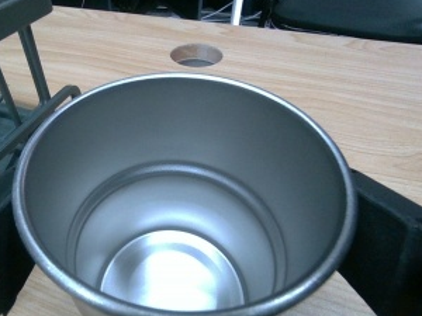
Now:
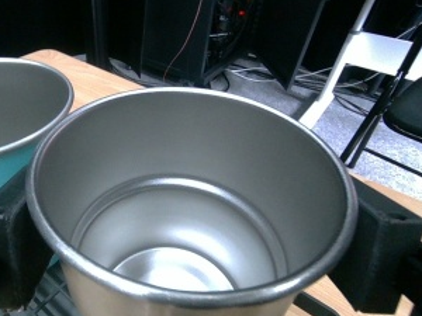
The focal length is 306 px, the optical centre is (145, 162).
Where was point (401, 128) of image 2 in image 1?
[289, 25]
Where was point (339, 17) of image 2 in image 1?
out of view
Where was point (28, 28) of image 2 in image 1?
out of view
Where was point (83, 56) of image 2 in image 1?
out of view
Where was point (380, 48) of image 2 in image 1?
out of view
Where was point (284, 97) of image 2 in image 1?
hidden
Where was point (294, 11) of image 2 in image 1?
out of view
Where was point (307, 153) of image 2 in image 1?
on the gripper
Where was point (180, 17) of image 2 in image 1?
out of view
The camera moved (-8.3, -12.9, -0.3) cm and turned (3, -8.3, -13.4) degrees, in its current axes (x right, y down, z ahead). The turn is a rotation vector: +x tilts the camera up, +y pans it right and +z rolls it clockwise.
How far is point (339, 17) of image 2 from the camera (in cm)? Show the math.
Match in image 1: out of view, so can't triangulate
Estimated depth ≈ 160.5 cm
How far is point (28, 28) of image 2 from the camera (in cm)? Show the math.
Match in image 1: out of view, so can't triangulate
Estimated depth ≈ 124.8 cm
